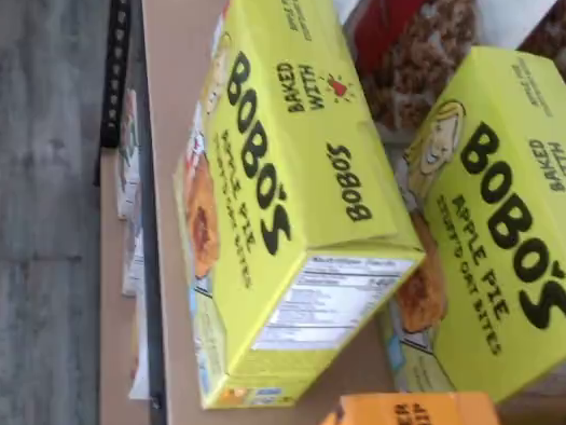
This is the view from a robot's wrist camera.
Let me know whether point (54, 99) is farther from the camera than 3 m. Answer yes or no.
no
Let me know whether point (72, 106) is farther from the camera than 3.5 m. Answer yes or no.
no
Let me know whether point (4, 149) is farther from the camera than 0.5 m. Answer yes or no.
yes
